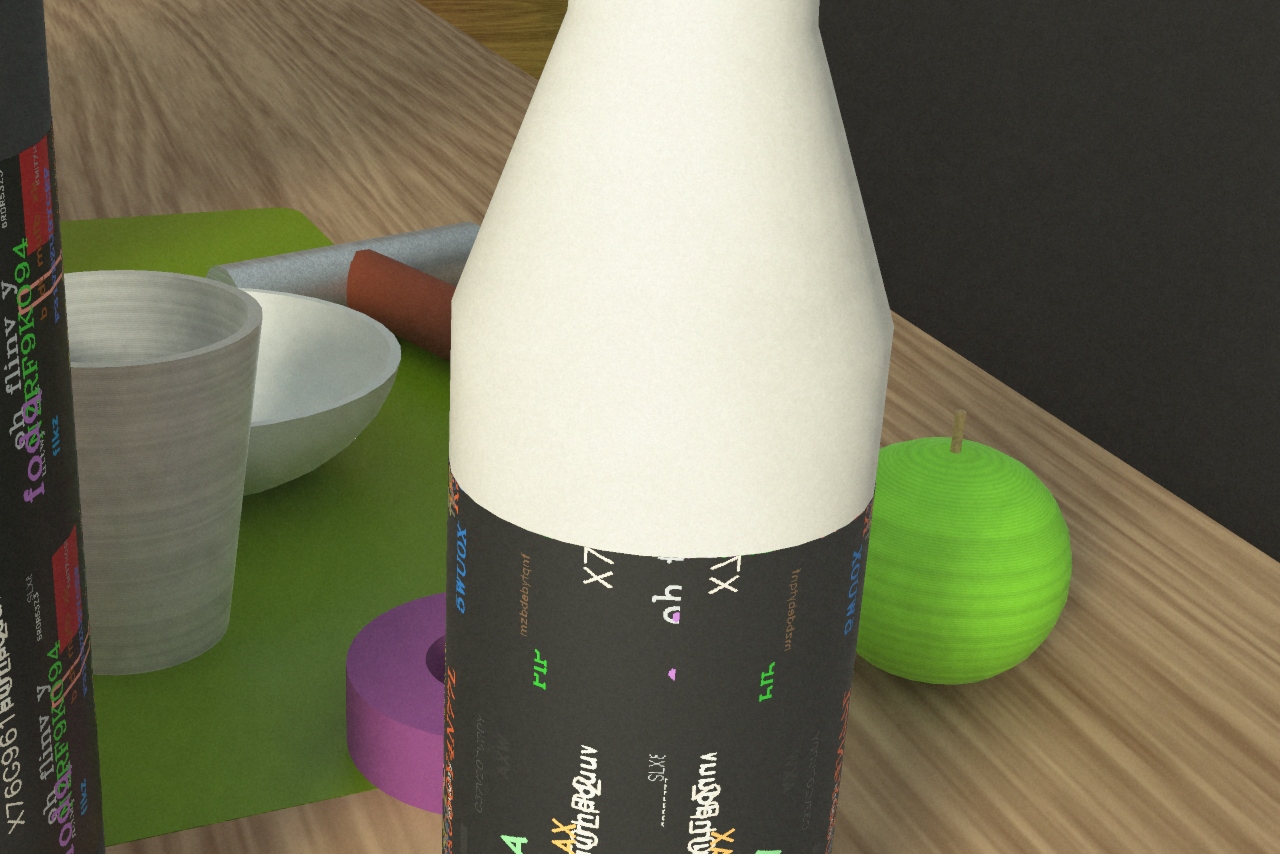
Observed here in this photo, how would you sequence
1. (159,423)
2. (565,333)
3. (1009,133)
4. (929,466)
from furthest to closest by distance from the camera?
(1009,133), (929,466), (159,423), (565,333)

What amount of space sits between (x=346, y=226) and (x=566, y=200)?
0.557 m

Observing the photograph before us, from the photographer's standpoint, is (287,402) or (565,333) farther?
(287,402)

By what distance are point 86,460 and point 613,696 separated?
0.189 m

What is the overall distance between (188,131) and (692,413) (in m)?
0.745

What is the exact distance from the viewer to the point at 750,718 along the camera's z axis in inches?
8.96

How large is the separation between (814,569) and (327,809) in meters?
0.169

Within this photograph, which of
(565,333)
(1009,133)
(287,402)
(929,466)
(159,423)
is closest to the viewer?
(565,333)

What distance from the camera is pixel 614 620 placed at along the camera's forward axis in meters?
0.220

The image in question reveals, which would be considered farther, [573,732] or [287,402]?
[287,402]

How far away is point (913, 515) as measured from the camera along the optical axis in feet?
1.280

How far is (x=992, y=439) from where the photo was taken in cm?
56.5

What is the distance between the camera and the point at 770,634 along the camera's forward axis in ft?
0.735

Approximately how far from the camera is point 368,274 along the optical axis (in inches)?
24.31

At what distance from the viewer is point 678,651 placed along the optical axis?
221 millimetres

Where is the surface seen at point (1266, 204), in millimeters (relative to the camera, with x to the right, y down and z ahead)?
(267, -95, 732)

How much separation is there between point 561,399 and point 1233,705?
0.265m

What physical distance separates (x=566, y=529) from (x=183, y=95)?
0.824 meters

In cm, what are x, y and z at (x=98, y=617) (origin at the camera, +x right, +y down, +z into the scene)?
(-12.3, 4.3, 39.1)

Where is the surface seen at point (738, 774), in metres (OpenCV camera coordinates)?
(0.013, 0.047, 0.230)

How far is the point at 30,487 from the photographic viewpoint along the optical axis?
0.775 ft

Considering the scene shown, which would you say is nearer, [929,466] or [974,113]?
[929,466]

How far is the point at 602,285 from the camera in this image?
20.8 centimetres
